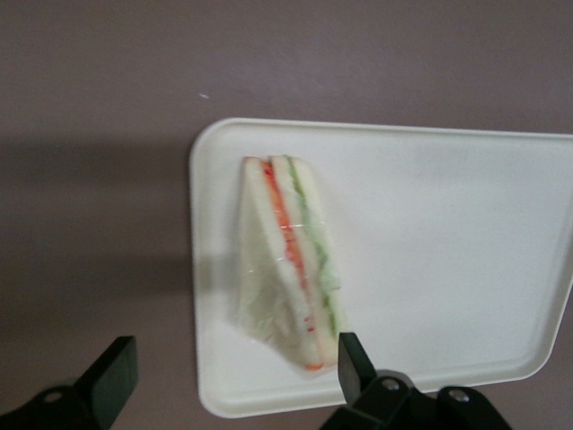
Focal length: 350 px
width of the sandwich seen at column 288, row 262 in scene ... 0.074 meters.
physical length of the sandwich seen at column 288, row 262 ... 0.152 meters.
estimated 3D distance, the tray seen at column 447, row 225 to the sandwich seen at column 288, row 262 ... 0.162 meters.
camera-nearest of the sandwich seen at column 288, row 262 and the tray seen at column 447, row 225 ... The sandwich.
